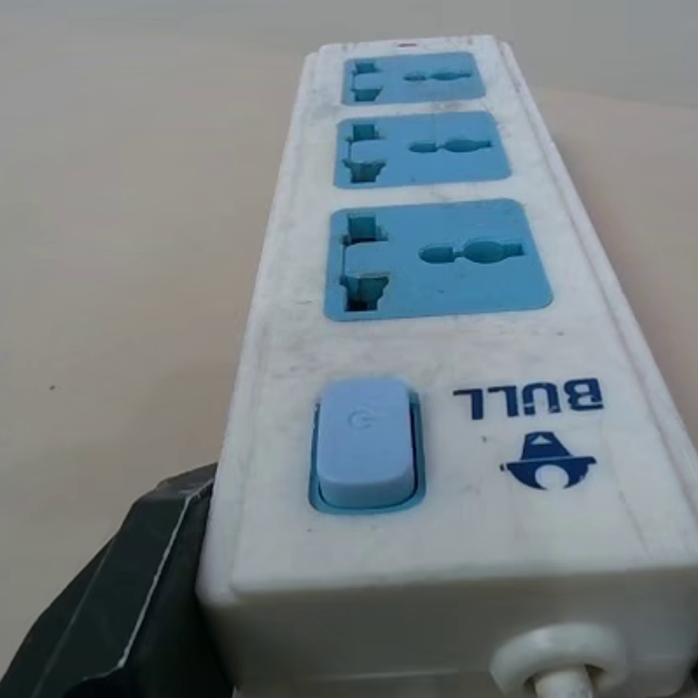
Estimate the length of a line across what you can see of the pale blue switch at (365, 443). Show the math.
Actual size: about 1.0 cm
Edge pixels: (317, 443), (413, 443)
Size in the image = 413 - 317 = 96 px
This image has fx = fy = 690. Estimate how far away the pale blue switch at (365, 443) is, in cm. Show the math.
Depth = focal length * actual size / size in the image = 690 * 1.0 / 96 = 7.2 cm
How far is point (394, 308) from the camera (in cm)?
9.9
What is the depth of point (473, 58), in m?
0.171
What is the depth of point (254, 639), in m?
0.071
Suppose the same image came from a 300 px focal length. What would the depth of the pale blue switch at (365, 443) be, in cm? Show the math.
Depth = focal length * actual size / size in the image = 300 * 1.0 / 96 = 3.1 cm
